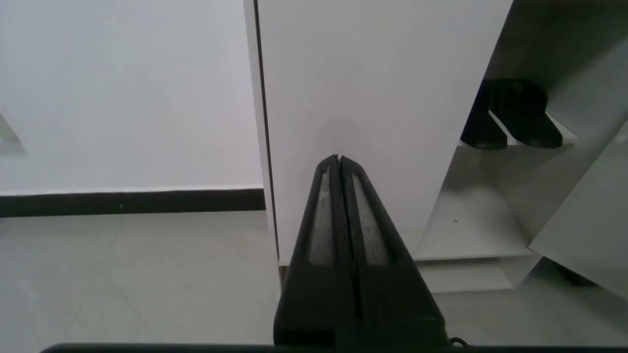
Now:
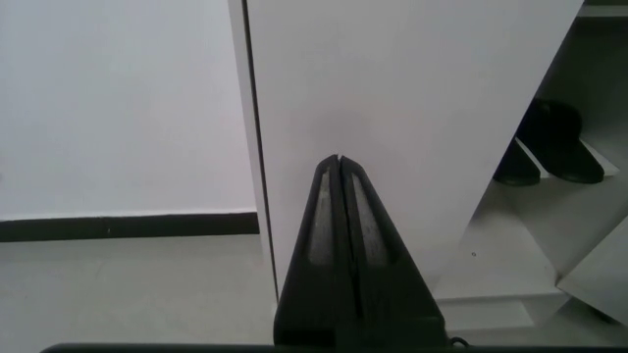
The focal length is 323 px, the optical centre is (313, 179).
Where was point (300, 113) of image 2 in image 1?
[298, 74]
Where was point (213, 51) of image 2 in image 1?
[220, 35]
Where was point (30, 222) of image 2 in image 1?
[49, 197]
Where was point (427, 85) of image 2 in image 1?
[400, 51]
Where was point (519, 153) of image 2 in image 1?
[489, 122]
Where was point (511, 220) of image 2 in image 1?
[490, 191]
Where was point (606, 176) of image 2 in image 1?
[567, 143]
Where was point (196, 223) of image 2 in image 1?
[202, 198]
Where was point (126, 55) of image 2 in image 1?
[141, 39]
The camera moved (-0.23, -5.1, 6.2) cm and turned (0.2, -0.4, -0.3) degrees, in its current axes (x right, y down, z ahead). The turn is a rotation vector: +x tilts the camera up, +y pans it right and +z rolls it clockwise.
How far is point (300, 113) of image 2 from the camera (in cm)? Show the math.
Match in image 1: (298, 74)
Lens distortion: small
With the camera's turn undone = (298, 74) rotated by (-0.2, 0.4, 0.3) degrees = (301, 75)
Shift in y = 75 − 113 = -38 px
Pixels from centre = 75 − 179 = -104 px
Depth = (focal length × move down − pixels from centre × move ahead) / shift = (323 × (-5.1) − (-104) × 6.2) / (-38) = (-1647.3 − (-644.8)) / (-38) = -1002.5 / (-38) = 26.4 cm
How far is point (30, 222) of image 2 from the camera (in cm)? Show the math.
Match in image 1: (49, 197)
Lens distortion: small
With the camera's turn undone = (49, 197) rotated by (-0.2, 0.4, 0.3) degrees = (53, 197)
Shift in y = 197 − 222 = -25 px
Pixels from centre = 197 − 179 = 18 px
Depth = (focal length × move down − pixels from centre × move ahead) / shift = (323 × (-5.1) − 18 × 6.2) / (-25) = (-1647.3 − 111.6) / (-25) = -1758.9 / (-25) = 70.4 cm
